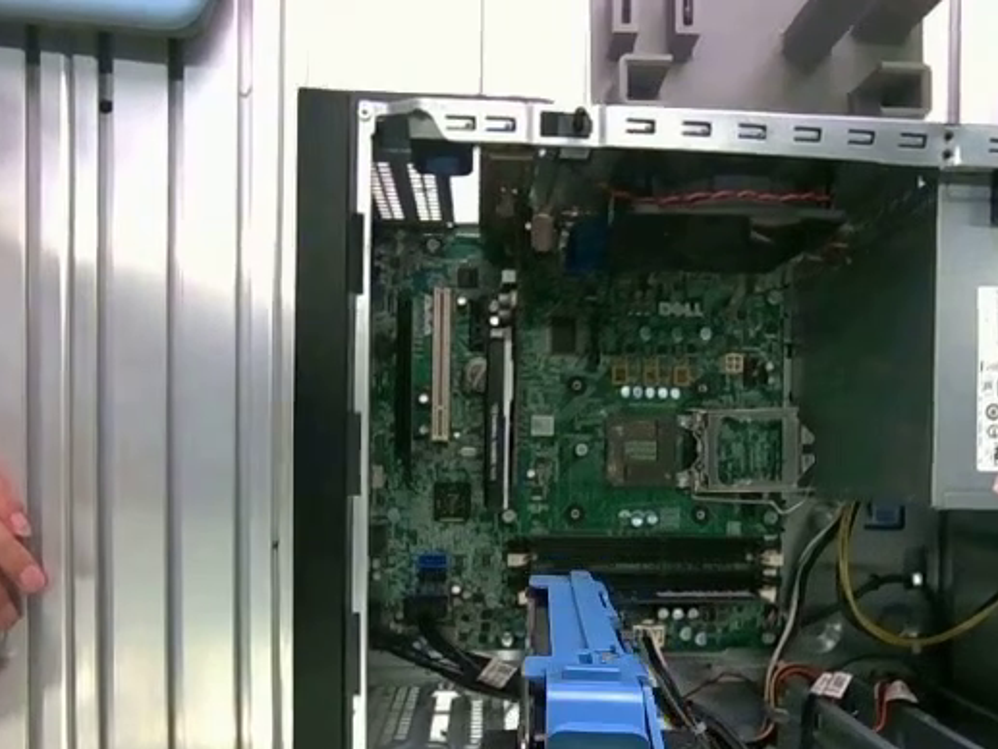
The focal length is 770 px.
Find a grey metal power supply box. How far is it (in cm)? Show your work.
Position in the image: (954, 348)
Opposite edges: (955, 178), (955, 508)
Apparent span = 508 − 178 = 330 px
Physical span ≈ 13.8 cm
Depth = focal length × physical span ÷ apparent span = 770 × 13.8 ÷ 330 = 32.2 cm
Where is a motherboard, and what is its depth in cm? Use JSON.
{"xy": [593, 419], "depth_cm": 44.9}
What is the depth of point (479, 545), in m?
0.45
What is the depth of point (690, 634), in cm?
44.8
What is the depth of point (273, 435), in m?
0.46
